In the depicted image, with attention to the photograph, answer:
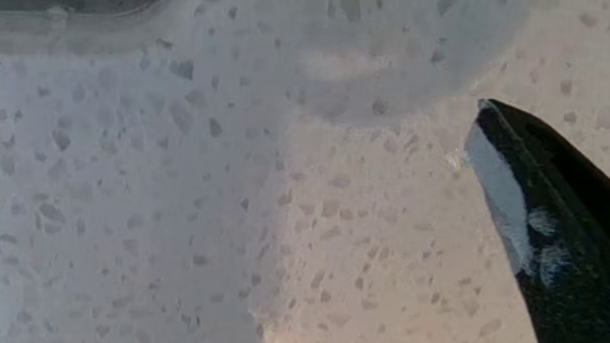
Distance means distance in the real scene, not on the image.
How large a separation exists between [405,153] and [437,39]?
23mm

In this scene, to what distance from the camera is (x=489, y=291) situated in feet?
0.56

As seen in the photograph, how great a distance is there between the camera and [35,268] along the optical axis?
5.88 inches

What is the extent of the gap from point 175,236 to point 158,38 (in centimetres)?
4.3

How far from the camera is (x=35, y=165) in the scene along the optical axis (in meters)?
0.14

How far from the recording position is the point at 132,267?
6.03 inches

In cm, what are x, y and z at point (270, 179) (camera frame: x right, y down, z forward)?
(-0.8, 0.2, 14.9)

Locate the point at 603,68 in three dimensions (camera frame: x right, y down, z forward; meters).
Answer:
(0.054, -0.020, 0.149)

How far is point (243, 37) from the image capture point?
13.5cm

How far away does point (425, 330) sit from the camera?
0.569 feet

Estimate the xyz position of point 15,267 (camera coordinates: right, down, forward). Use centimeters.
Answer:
(-6.2, 2.1, 14.8)

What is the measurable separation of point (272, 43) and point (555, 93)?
5.5cm

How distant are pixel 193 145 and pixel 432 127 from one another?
0.05 metres

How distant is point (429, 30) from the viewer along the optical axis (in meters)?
0.14

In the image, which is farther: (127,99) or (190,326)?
(190,326)

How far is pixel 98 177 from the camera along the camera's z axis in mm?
142

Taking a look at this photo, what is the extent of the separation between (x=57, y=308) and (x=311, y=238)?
0.188ft

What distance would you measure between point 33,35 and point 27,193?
33mm

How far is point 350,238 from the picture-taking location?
0.16 metres
